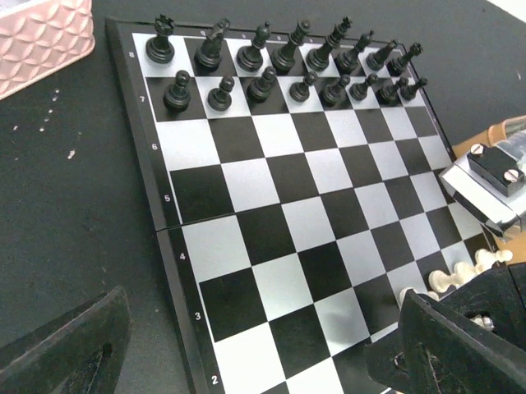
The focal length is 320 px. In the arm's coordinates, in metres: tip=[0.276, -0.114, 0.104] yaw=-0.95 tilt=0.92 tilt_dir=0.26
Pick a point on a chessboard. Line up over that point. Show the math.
Chessboard: at (300, 211)
Where the gripper would land: (201, 319)
Error right in the picture ≈ 0.058 m
Error up in the picture ≈ 0.068 m
Picture right, in the arm's axes = (cos(yaw), sin(yaw)) = (cos(-0.95), sin(-0.95)) = (0.582, -0.813)
Picture up, in the arm's axes = (-sin(yaw), cos(yaw)) = (0.813, 0.582)
Move = error right × picture right + error up × picture up = 0.058 × (0.582, -0.813) + 0.068 × (0.813, 0.582) = (0.089, -0.008) m
Goal = tip + move = (0.276, -0.114) + (0.089, -0.008) = (0.365, -0.122) m
Distance to move = √(0.089² + (-0.008)²) = 0.089 m
Lined up already (within 0.02 m)? 0.089 ≥ 0.02, so no
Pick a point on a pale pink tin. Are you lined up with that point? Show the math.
Pale pink tin: at (46, 34)
Where the gripper would land: (201, 319)
Error right in the picture ≈ -0.096 m
Error up in the picture ≈ 0.132 m
Picture right, in the arm's axes = (cos(yaw), sin(yaw)) = (cos(-0.95), sin(-0.95)) = (0.582, -0.813)
Picture up, in the arm's axes = (-sin(yaw), cos(yaw)) = (0.813, 0.582)
Move = error right × picture right + error up × picture up = -0.096 × (0.582, -0.813) + 0.132 × (0.813, 0.582) = (0.051, 0.155) m
Goal = tip + move = (0.276, -0.114) + (0.051, 0.155) = (0.327, 0.041) m
Distance to move = √(0.051² + 0.155²) = 0.163 m
Lined up (within 0.02 m)? 0.163 ≥ 0.02, so no
